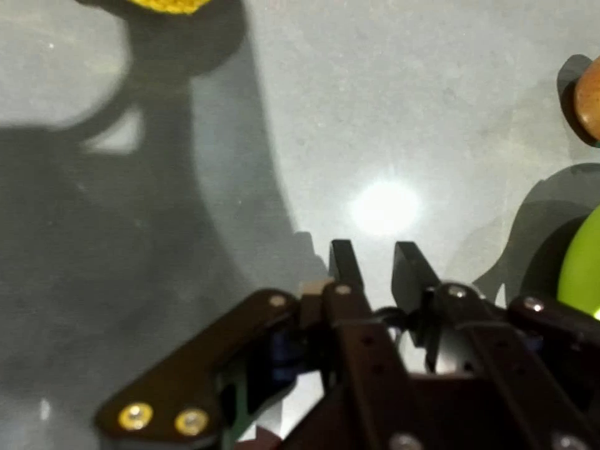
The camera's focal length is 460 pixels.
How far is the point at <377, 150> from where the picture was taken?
26.9 cm.

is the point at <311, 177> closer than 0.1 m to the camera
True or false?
False.

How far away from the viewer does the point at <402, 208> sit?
27.0 cm.

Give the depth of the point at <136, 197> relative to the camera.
21.5 cm.

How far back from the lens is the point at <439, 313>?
12.6 cm.

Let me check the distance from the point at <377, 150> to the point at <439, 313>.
15.9 cm.

